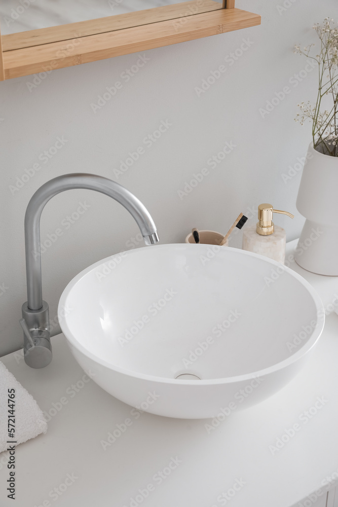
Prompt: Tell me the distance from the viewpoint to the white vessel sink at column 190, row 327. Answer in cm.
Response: 136.6 cm

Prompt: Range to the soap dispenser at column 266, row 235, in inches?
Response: 58.2 in

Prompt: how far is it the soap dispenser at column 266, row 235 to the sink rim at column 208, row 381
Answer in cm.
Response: 45.1 cm

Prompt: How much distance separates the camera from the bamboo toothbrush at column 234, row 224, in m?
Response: 1.464 m

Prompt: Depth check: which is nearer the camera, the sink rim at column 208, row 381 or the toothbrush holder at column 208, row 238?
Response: The sink rim

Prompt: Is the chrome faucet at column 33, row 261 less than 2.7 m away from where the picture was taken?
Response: Yes

